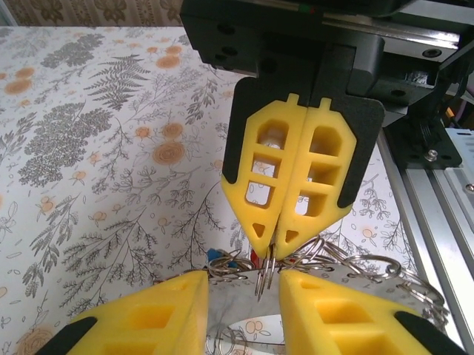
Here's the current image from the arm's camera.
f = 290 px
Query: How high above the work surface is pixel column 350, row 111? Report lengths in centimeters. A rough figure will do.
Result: Approx. 19 centimeters
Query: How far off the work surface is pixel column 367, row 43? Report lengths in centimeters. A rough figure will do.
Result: Approx. 21 centimeters
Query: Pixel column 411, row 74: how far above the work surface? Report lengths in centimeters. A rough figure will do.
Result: Approx. 19 centimeters
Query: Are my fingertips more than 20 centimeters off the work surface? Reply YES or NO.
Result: NO
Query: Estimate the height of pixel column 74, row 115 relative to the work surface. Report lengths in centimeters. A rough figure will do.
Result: Approx. 0 centimeters
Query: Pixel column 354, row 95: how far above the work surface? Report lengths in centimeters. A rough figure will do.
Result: Approx. 19 centimeters
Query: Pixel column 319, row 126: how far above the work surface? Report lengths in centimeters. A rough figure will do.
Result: Approx. 18 centimeters
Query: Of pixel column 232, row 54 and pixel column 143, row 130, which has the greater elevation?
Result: Pixel column 232, row 54
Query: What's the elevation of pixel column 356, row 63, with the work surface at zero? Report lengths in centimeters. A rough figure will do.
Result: Approx. 20 centimeters
